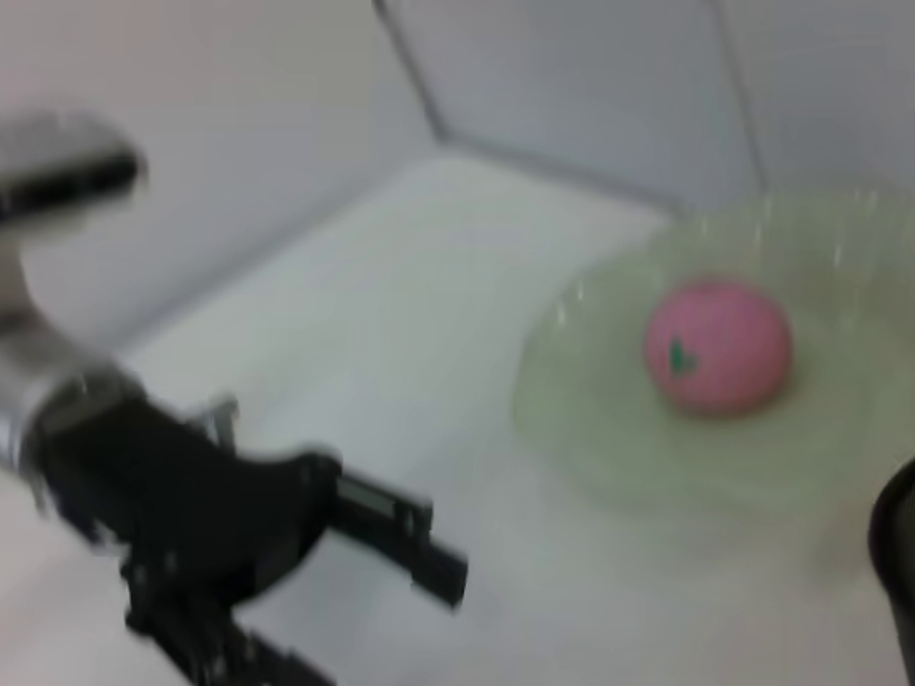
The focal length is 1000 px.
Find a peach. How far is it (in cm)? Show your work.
Location: (716, 345)
Opposite edges: (643, 348), (793, 348)
Apparent size = 793 - 643 = 150 px
Real size ≈ 6.7 cm
Distance = focal length · real size / apparent size = 1000 · 6.7 / 150 = 44.7 cm
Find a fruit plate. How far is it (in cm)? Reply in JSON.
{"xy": [823, 456], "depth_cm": 44.2}
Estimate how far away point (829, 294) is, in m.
0.499
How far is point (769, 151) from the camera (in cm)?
54.4
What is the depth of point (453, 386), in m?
0.605
